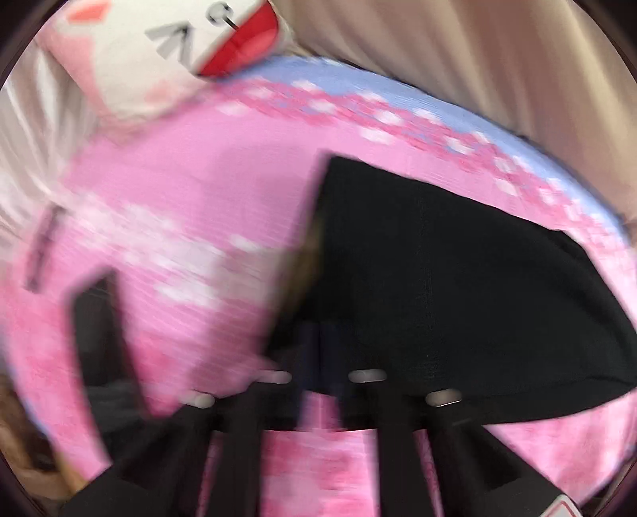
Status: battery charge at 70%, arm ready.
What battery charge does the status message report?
70%
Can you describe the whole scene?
A wide-angle, slightly blurry view looks down at a pink cloth with white patterns and a blue edge, with a black garment lying on it. A pillow with a cartoon face sits at the top left, next to shiny beige fabric. Black gripper parts come in from the bottom.
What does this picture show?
A black garment lies on a pink patterned cloth, with black gripper fingers reaching in from the bottom of the view.
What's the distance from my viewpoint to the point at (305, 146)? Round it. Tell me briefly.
The point at (305, 146) sits about 24 cm away.
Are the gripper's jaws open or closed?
The gripper appears to be open.
